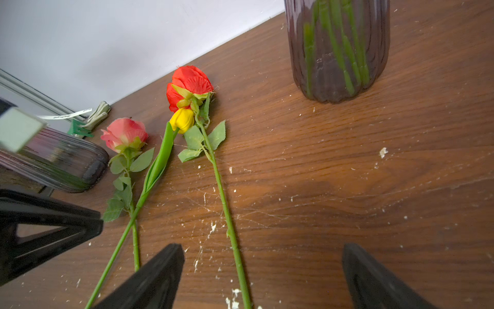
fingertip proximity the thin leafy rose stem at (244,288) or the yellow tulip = The thin leafy rose stem
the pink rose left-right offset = 24.5 cm left
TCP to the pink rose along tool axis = 25.2 cm
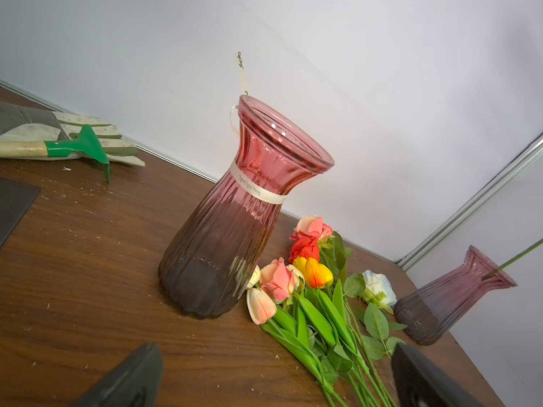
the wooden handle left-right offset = 30.6 cm left
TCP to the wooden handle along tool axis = 21.5 cm
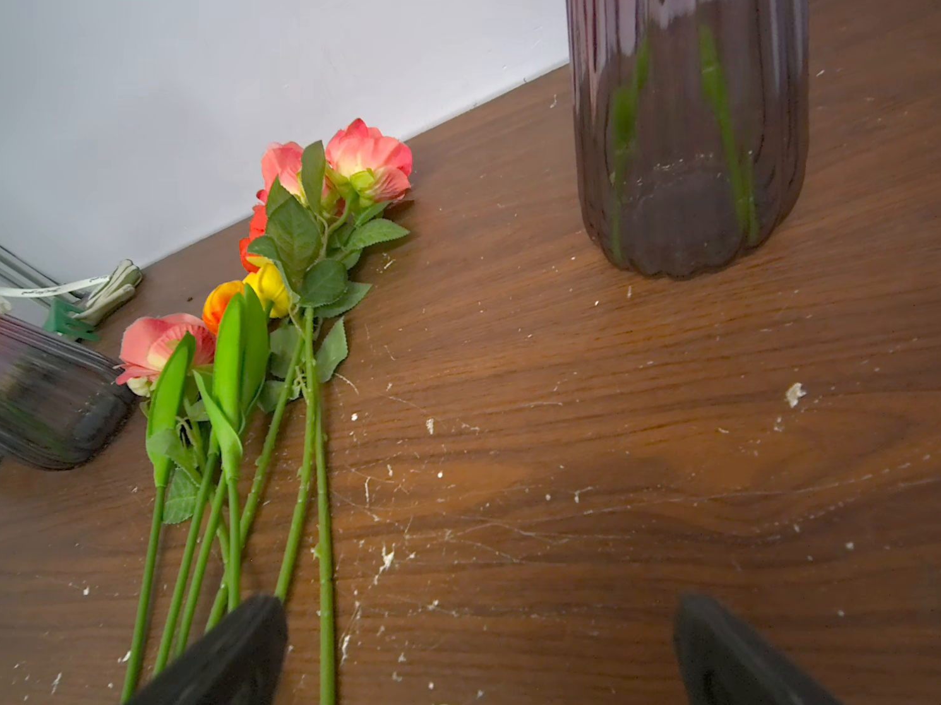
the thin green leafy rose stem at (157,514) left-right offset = 20.6 cm left
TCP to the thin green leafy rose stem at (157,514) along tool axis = 15.7 cm
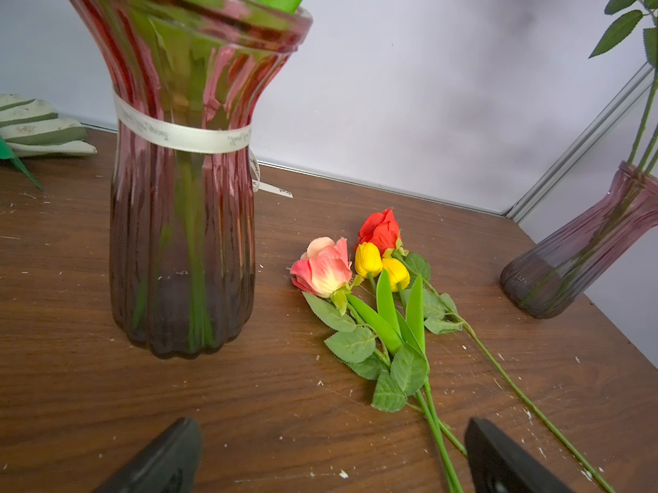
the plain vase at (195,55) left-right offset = 4.7 cm left
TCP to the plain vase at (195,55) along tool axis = 5.6 cm
